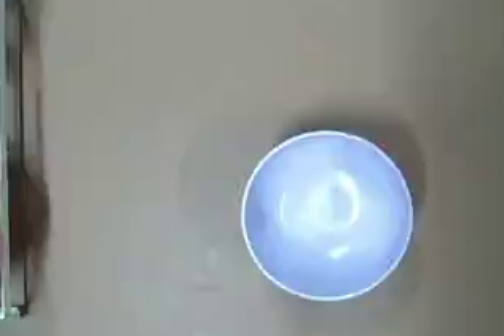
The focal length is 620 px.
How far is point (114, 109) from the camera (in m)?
0.547
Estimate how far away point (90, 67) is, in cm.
54.4
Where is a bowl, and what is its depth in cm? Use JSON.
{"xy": [324, 199], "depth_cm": 52.9}
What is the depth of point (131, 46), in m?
0.540
